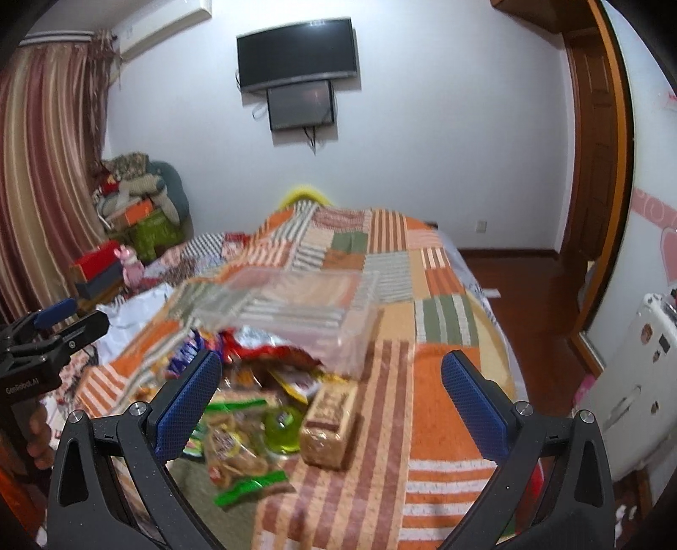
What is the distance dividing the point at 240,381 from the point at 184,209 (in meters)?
1.747

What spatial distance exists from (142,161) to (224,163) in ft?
2.370

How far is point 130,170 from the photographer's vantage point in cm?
140.5

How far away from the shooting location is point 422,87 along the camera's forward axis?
3.995 ft

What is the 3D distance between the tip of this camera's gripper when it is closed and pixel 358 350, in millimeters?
174

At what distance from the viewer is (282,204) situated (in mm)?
1681

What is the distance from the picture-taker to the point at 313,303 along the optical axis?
0.498m

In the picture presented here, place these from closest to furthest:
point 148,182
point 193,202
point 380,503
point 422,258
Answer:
point 380,503, point 422,258, point 148,182, point 193,202

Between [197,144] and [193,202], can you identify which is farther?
[193,202]

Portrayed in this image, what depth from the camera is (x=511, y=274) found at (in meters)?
1.562

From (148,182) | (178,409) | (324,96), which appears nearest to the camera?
(178,409)

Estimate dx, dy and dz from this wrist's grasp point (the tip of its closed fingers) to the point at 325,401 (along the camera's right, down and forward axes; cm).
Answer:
(-0.6, 7.4, 9.5)

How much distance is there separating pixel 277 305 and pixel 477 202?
1689 millimetres

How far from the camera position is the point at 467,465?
179mm

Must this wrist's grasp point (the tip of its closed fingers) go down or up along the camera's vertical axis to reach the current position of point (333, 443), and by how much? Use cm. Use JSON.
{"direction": "down", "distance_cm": 9.6}

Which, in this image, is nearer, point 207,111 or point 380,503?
point 380,503

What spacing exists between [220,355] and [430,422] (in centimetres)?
24.3

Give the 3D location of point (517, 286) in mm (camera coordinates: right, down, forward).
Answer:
(1257, 38, 1438)

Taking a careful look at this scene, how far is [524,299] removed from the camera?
4.319ft

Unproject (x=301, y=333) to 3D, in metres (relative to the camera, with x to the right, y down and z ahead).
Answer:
(-0.035, 0.063, 0.307)

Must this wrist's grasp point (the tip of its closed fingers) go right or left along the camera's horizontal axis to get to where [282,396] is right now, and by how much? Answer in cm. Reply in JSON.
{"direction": "left", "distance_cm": 5.2}

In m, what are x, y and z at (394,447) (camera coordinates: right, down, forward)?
(0.063, 0.163, 0.213)

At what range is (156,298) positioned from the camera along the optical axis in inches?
30.40

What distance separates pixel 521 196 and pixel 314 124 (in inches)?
61.60

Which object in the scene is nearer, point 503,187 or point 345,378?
point 345,378

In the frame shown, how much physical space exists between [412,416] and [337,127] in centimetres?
159.5

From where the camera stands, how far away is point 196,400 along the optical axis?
0.279 ft
